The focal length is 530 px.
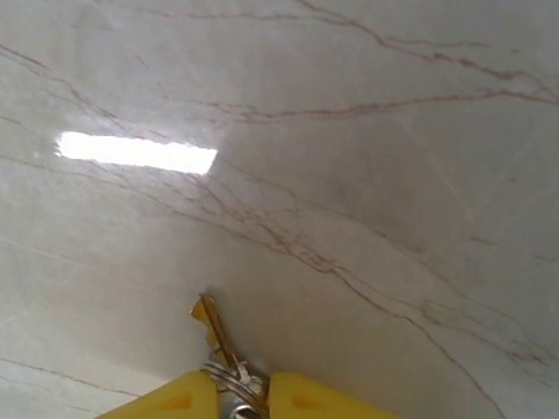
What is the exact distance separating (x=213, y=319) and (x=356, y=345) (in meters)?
0.024

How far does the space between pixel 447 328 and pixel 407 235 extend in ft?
0.057

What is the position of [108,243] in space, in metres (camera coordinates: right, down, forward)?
(-0.029, 0.006, 0.086)

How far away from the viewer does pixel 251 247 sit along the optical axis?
0.267 ft

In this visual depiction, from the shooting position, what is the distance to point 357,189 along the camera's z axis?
0.073 metres

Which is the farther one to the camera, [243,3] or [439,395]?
[439,395]

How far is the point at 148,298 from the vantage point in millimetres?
91

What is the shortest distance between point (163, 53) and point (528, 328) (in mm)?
64

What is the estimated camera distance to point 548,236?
0.235ft

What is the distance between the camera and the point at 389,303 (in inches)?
3.21

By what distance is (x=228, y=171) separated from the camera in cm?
7.6

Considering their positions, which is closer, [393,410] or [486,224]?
[486,224]

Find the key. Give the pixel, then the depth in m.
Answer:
(217, 349), 0.092 m

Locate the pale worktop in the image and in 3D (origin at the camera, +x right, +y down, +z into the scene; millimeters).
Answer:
[416, 80], at (16, -16, 65)

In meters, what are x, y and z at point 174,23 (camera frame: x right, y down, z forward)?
(-0.013, -0.024, 0.067)

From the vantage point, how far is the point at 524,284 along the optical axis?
7.6cm

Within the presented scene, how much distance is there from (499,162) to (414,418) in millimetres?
48

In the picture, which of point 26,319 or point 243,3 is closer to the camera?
point 243,3

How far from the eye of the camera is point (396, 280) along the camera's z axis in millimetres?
79
